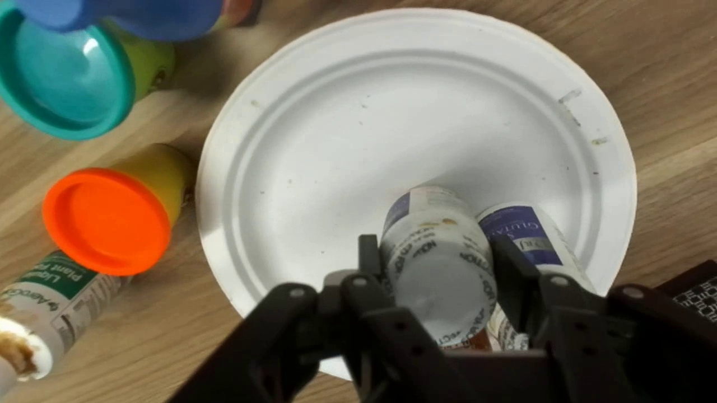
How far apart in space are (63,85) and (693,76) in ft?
0.86

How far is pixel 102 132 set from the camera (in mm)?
155

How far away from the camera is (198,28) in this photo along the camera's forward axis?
130 mm

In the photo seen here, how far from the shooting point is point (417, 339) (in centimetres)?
9.2

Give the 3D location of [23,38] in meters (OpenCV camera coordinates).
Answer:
(-0.120, -0.059, 0.147)

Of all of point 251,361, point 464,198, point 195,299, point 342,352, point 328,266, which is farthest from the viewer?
point 195,299

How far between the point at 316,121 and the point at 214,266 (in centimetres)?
9.9

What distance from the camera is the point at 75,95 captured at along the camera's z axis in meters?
0.15

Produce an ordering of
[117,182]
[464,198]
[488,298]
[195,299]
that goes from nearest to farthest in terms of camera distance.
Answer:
[488,298] → [117,182] → [464,198] → [195,299]

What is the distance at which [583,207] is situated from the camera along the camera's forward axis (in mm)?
202

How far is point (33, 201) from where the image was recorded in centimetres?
23.8

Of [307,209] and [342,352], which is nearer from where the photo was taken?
[342,352]

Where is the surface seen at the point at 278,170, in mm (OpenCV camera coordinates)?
(-43, -17, 213)

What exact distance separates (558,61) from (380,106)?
78 millimetres

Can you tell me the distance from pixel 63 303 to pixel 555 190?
0.25 m

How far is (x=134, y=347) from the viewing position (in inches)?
11.38

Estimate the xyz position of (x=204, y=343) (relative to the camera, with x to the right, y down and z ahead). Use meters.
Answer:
(-0.107, 0.096, 0.282)

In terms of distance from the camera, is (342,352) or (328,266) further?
(328,266)

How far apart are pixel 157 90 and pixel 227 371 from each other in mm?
163

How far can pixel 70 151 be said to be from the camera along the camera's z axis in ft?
0.73

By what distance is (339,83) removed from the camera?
0.19 metres

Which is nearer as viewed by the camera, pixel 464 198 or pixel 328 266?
pixel 464 198

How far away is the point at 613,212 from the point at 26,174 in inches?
12.20
